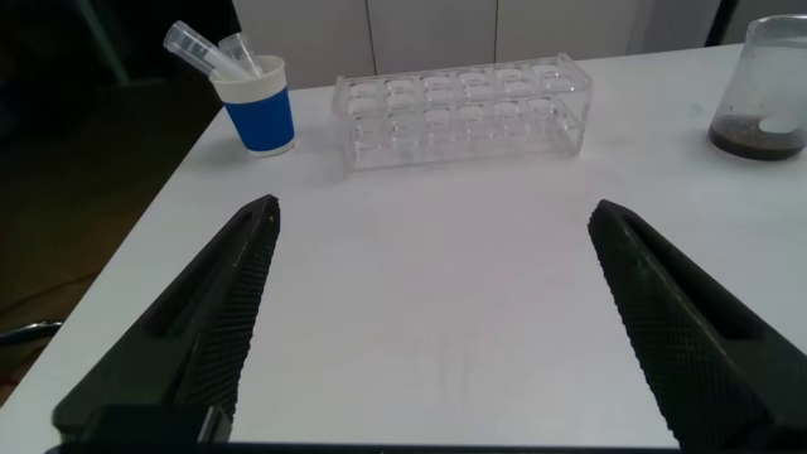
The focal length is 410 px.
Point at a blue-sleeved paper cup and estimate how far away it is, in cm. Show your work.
Position in the image: (254, 98)
Opposite edges: (250, 79), (277, 154)
Size in pixels = √((277 - 250)² + (154 - 79)²) = 80 px
Actual size ≈ 8.7 cm
Distance from the camera = focal length · actual size / size in pixels = 410 · 8.7 / 80 = 44.6 cm
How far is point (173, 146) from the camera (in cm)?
223.8
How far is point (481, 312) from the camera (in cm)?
27.6
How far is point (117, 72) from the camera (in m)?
3.045
